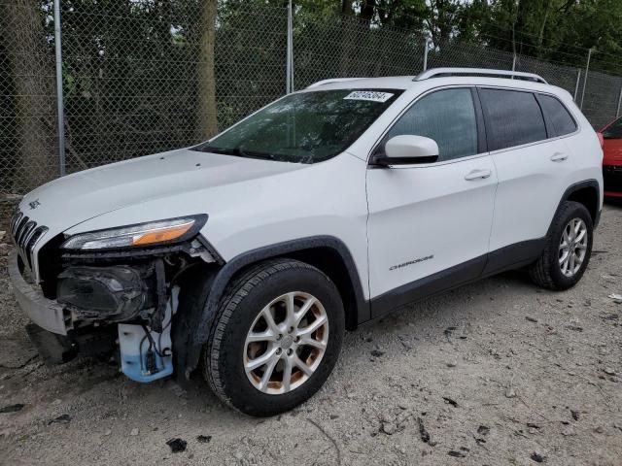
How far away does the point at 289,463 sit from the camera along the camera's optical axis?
7.74ft

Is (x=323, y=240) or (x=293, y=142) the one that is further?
(x=293, y=142)

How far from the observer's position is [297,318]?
2604mm

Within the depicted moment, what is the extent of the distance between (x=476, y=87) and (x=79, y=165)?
173 inches

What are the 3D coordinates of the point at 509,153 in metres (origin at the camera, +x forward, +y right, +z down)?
(3.72, 1.40, -0.56)

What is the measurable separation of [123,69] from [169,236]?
4.60m

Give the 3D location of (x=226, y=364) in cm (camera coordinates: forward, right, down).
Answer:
(239, -38, 60)

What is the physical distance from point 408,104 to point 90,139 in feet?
14.0

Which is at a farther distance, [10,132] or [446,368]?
[10,132]

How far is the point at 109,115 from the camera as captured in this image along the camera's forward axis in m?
6.11

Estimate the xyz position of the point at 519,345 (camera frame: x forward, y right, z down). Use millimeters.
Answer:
(3520, 1393, 750)

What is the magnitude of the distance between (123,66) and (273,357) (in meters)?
4.79

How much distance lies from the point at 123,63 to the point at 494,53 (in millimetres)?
7709

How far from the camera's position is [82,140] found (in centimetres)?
598

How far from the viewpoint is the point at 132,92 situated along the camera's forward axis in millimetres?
6160

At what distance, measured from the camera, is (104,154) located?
243 inches

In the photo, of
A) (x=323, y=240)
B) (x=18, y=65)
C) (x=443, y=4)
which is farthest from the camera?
(x=443, y=4)

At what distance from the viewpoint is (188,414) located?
272 cm

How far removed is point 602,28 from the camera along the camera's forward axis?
19.8 meters

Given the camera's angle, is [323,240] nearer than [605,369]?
Yes

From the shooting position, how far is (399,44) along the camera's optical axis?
8.93 meters

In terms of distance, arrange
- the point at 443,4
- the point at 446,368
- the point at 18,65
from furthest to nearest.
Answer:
the point at 443,4, the point at 18,65, the point at 446,368

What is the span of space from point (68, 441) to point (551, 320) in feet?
10.8
